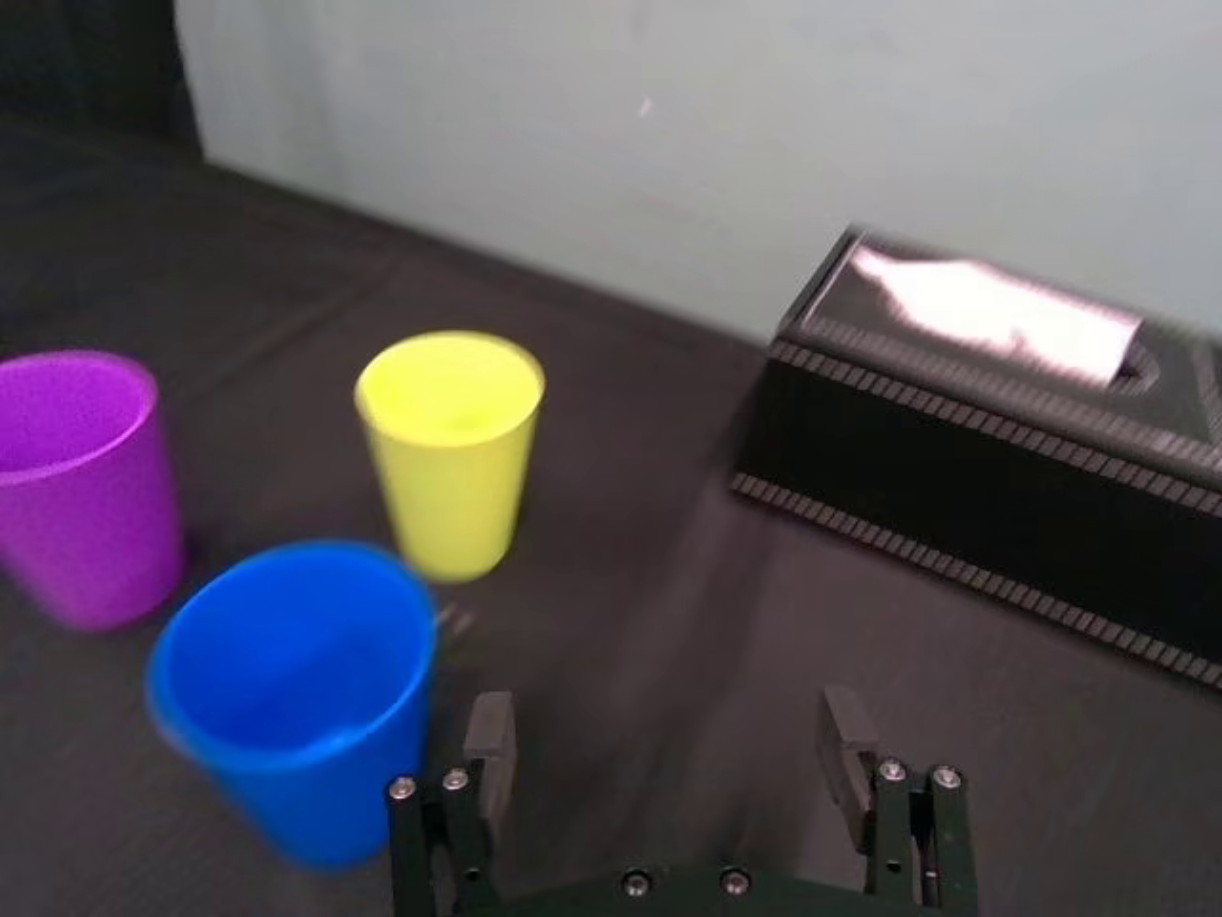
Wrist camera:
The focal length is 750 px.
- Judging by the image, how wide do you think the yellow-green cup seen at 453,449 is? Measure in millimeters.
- 61 mm
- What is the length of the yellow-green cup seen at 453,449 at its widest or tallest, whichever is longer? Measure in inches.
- 3.7 in
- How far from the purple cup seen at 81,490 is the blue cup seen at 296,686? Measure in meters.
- 0.087 m
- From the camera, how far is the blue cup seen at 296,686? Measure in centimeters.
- 23.0 cm
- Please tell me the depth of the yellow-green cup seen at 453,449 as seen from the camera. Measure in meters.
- 0.249 m
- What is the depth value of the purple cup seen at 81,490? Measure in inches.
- 8.8 in
